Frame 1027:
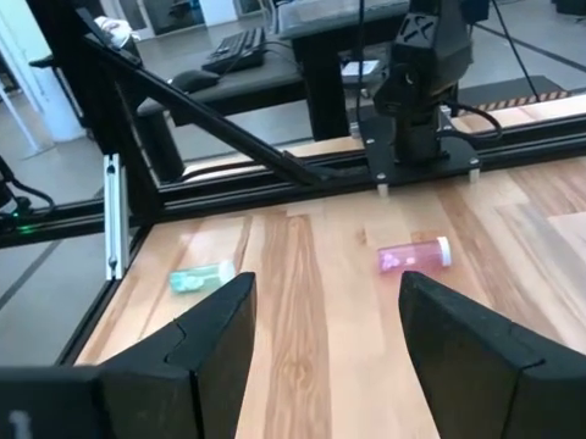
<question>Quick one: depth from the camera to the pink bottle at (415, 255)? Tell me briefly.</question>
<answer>I'd say 36.4 cm.</answer>
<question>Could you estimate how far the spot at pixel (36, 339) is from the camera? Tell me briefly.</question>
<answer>Approximately 41.2 cm.</answer>
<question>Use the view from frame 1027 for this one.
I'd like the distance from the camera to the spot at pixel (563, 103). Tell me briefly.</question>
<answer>Depth: 58.8 cm.</answer>
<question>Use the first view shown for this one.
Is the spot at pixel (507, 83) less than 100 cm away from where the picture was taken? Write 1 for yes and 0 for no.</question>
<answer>0</answer>
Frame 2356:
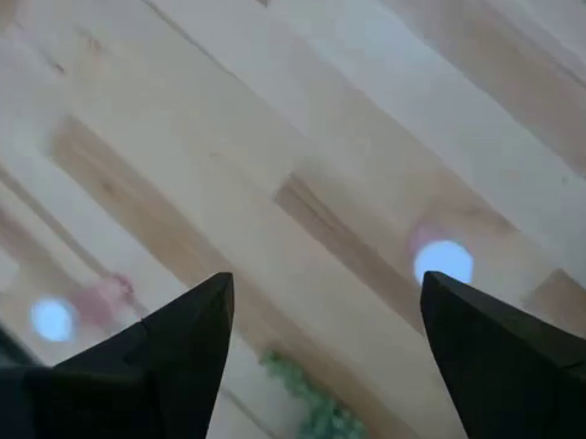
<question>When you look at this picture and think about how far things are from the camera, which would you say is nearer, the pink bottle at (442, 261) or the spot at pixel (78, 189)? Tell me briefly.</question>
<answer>The closer one is the pink bottle at (442, 261).</answer>
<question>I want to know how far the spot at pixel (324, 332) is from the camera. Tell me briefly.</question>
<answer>Around 27.7 cm.</answer>
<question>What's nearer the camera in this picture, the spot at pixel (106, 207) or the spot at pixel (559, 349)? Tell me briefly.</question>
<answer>Going with the spot at pixel (559, 349).</answer>
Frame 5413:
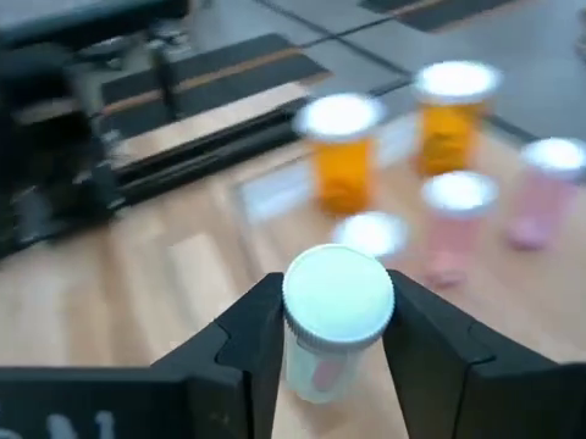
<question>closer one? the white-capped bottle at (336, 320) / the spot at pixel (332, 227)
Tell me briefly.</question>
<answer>I'd say the white-capped bottle at (336, 320).</answer>
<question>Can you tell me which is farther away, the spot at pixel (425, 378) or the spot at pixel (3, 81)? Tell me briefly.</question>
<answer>The more distant is the spot at pixel (3, 81).</answer>
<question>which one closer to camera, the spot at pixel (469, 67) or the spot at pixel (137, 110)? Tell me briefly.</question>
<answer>the spot at pixel (469, 67)</answer>
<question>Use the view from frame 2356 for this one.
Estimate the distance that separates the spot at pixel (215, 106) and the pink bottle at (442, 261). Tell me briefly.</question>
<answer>approx 18.2 cm</answer>
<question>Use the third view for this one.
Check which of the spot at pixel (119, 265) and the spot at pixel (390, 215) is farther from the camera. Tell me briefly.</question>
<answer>That would be the spot at pixel (119, 265).</answer>
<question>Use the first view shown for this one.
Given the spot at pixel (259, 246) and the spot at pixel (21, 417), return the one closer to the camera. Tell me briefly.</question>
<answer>The spot at pixel (21, 417) is closest.</answer>
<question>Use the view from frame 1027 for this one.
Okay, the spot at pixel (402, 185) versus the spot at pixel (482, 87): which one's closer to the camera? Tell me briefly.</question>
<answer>The spot at pixel (402, 185), I think.</answer>
